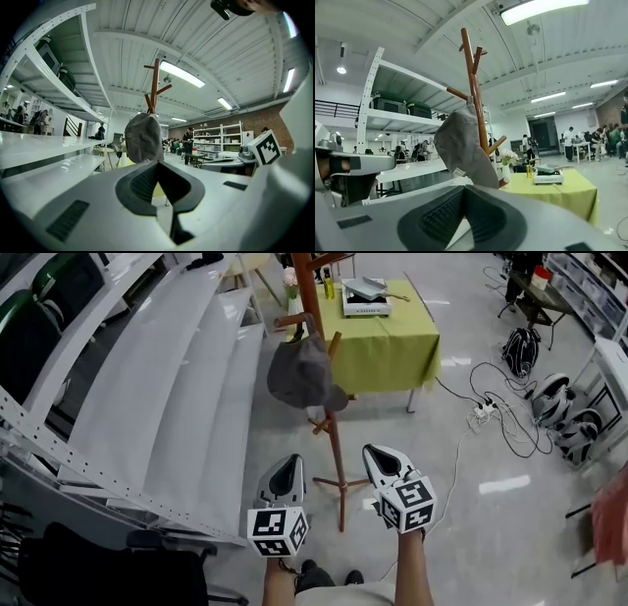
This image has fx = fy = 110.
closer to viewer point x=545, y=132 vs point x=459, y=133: point x=459, y=133
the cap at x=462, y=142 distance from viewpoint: 24.2 cm
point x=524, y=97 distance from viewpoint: 372.7 cm
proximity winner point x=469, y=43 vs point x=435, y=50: point x=469, y=43
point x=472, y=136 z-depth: 24.3 cm
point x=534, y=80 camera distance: 270.9 cm
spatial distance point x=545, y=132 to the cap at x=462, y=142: 579.0 cm
